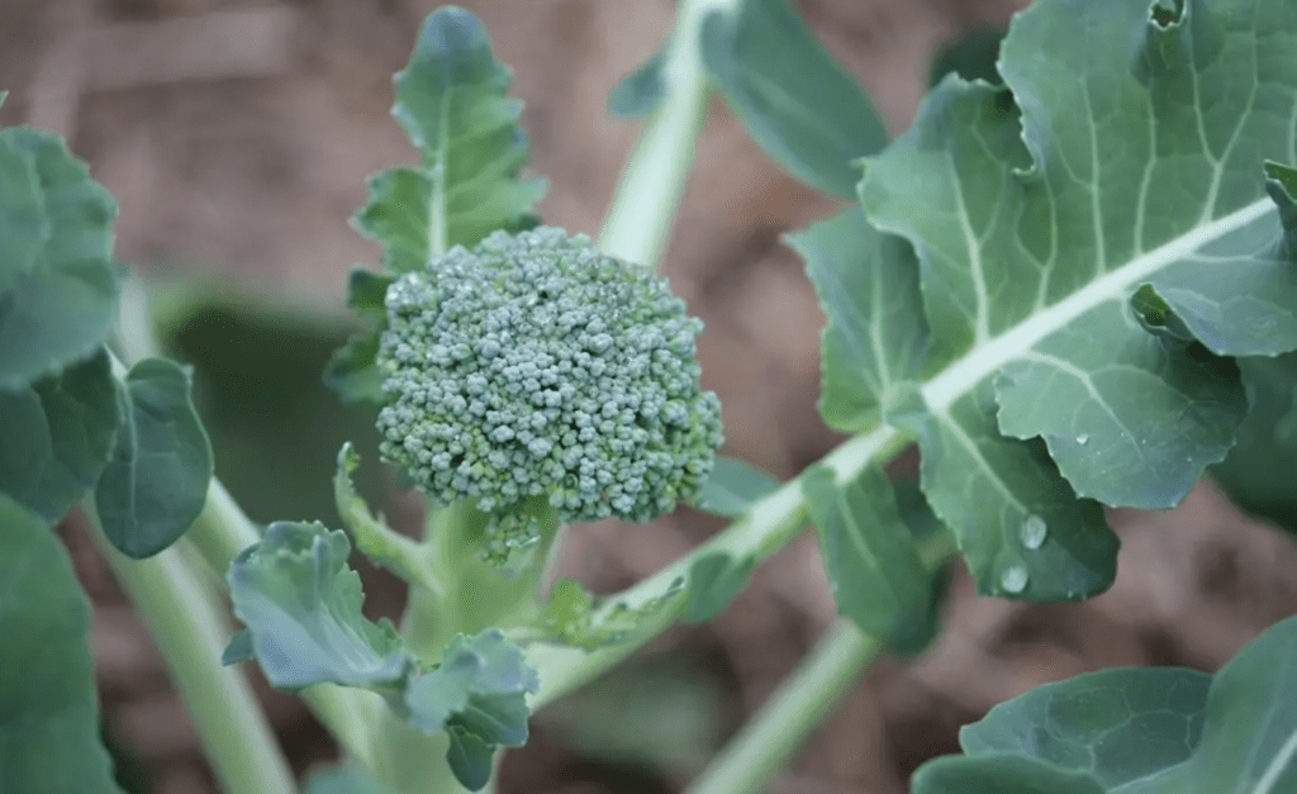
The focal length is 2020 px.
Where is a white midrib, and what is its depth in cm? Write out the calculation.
Location: (1075, 307)
Endpoints: (925, 398), (1267, 198)
Size in pixels = √((1267 - 925)² + (398 - 198)²) = 396 px
True size ≈ 8.9 cm
Depth = focal length · true size / size in pixels = 2020 · 8.9 / 396 = 45.4 cm
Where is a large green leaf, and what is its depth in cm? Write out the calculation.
Location: (1100, 723)
Endpoints: (960, 736), (1201, 712)
Size in pixels = √((1201 - 960)² + (736 - 712)²) = 242 px
True size ≈ 4.9 cm
Depth = focal length · true size / size in pixels = 2020 · 4.9 / 242 = 40.9 cm
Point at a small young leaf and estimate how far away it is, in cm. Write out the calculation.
Location: (864, 317)
Endpoints: (854, 208), (874, 426)
Size in pixels = √((874 - 854)² + (426 - 208)²) = 219 px
True size ≈ 5.0 cm
Depth = focal length · true size / size in pixels = 2020 · 5.0 / 219 = 46.1 cm
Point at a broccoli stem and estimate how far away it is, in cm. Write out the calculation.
Location: (732, 540)
Endpoints: (532, 700), (901, 431)
Size in pixels = √((901 - 532)² + (700 - 431)²) = 457 px
True size ≈ 10.5 cm
Depth = focal length · true size / size in pixels = 2020 · 10.5 / 457 = 46.4 cm
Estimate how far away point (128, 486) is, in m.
0.401
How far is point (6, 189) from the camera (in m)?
0.366
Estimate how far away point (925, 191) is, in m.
0.452
